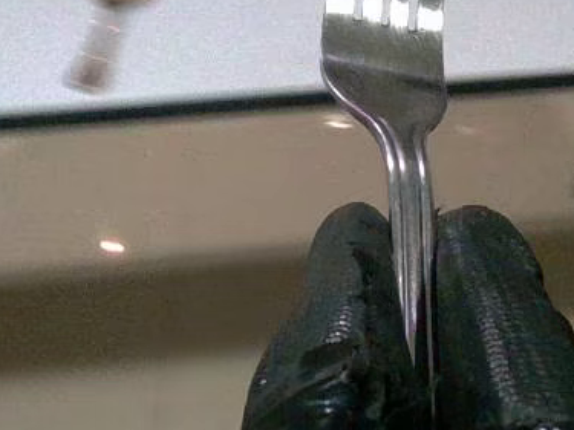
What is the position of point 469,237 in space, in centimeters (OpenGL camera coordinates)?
(2.5, -0.3, -8.3)

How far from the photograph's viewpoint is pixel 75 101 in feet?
1.231

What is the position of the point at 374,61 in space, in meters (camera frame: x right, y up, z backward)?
(0.016, 0.029, -0.115)

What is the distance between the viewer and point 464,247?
0.080 meters

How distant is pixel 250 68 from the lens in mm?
389

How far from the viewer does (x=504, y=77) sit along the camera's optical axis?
1.195 ft

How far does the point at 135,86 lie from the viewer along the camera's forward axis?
385 mm

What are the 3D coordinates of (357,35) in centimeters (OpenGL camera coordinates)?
(1.4, 3.5, -11.9)

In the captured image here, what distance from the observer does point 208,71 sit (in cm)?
39.0

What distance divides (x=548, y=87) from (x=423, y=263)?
1.060 feet

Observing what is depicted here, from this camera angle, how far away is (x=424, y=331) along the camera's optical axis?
7.7 centimetres

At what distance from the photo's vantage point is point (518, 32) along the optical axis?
40.0 centimetres

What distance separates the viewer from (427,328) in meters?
0.077

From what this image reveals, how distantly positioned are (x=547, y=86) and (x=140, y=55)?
10.21 inches
